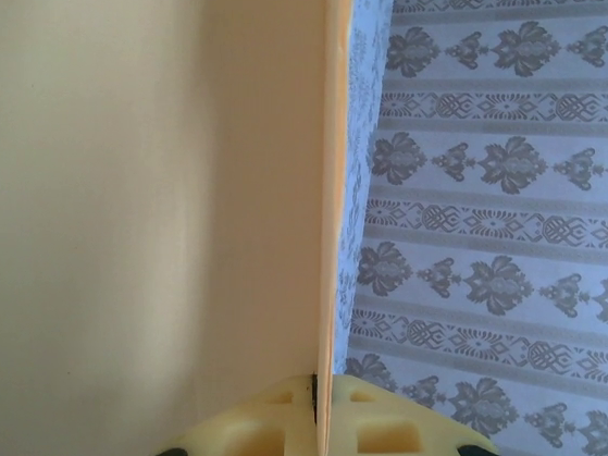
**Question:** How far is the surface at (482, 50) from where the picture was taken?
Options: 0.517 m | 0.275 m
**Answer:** 0.517 m

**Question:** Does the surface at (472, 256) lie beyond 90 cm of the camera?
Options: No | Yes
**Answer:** No

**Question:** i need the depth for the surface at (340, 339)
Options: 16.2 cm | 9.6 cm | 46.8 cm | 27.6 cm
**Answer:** 46.8 cm

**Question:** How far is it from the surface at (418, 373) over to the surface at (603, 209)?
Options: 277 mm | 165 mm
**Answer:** 277 mm

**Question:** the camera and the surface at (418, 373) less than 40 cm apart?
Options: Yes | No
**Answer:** No

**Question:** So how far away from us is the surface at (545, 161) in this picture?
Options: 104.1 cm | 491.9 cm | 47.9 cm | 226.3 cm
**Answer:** 47.9 cm

